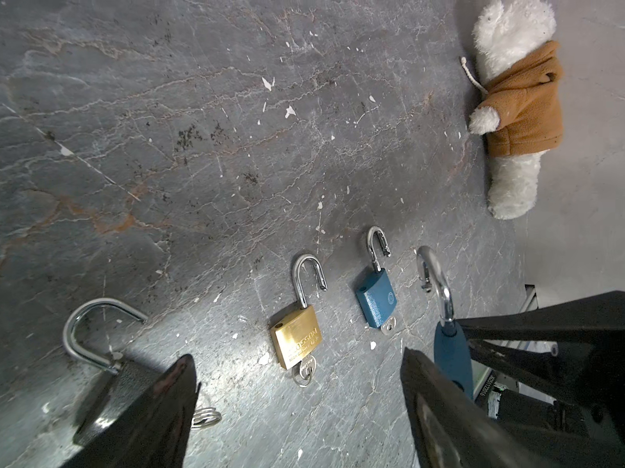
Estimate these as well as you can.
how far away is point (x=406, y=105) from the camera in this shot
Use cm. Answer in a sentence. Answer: From where the picture was taken, point (x=406, y=105) is about 30.7 cm away.
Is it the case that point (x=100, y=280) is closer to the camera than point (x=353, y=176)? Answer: Yes.
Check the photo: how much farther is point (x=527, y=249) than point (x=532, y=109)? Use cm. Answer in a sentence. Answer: From the camera, point (x=527, y=249) is more distant than point (x=532, y=109) by 17.7 cm.
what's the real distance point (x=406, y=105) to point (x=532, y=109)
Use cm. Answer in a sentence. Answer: The distance of point (x=406, y=105) from point (x=532, y=109) is about 24.3 cm.
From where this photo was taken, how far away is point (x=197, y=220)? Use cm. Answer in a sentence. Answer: Relative to the camera, point (x=197, y=220) sits at a depth of 15.3 cm.
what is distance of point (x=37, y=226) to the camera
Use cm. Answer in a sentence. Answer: Seen from the camera, point (x=37, y=226) lies at a depth of 11.1 cm.
